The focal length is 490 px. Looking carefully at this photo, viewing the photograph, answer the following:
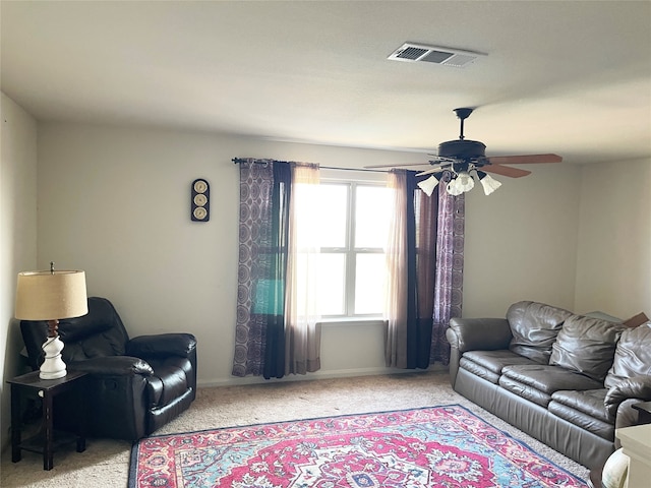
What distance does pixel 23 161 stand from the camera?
3836 mm

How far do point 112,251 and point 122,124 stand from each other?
1.15 meters

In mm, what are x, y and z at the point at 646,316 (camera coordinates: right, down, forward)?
(3466, 785, 5238)

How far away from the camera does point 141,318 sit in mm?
4551

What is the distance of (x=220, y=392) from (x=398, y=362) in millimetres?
1900

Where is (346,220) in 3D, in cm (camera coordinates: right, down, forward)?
(23, -26, 526)

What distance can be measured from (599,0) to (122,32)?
196 centimetres

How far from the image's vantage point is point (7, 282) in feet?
11.3

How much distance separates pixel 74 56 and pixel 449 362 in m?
4.64

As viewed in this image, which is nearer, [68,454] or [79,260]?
[68,454]

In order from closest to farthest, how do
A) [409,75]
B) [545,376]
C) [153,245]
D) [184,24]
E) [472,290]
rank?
[184,24] → [409,75] → [545,376] → [153,245] → [472,290]

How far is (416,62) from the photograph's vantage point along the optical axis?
2.49m

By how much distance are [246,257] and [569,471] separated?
315 cm

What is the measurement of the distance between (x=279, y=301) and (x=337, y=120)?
1891 millimetres

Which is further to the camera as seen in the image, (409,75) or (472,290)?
(472,290)

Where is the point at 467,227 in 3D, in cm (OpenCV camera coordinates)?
(164, -19, 562)

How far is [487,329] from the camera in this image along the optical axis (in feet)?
16.0

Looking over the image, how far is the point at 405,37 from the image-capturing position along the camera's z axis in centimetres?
217

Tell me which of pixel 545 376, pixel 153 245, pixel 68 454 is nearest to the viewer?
pixel 68 454

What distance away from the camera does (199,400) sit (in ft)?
14.4

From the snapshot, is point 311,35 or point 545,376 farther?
point 545,376

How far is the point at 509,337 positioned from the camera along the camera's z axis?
4.91 metres

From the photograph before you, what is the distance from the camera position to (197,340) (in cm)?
472
